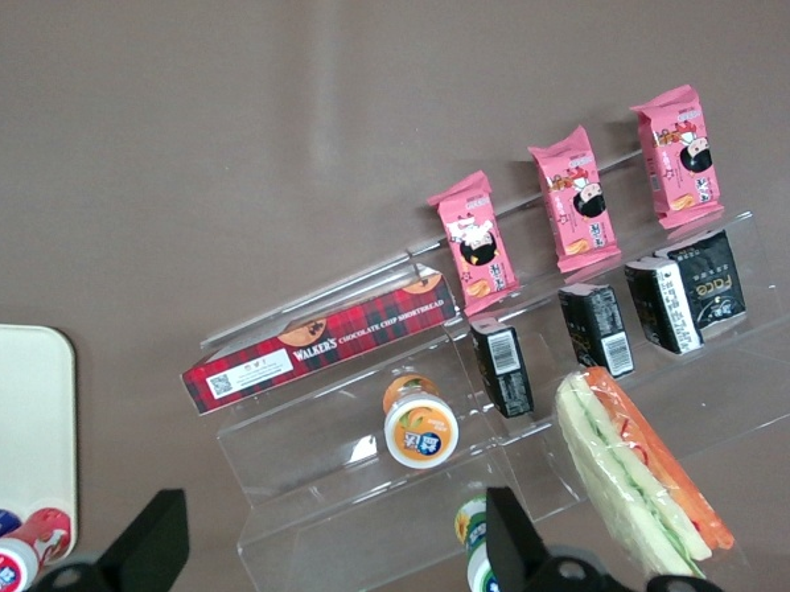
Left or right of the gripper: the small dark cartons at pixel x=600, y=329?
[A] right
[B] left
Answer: A
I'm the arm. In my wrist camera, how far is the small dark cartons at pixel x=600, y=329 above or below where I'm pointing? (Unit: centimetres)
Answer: 1.2 cm up
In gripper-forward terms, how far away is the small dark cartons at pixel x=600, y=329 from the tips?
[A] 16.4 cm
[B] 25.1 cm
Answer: B
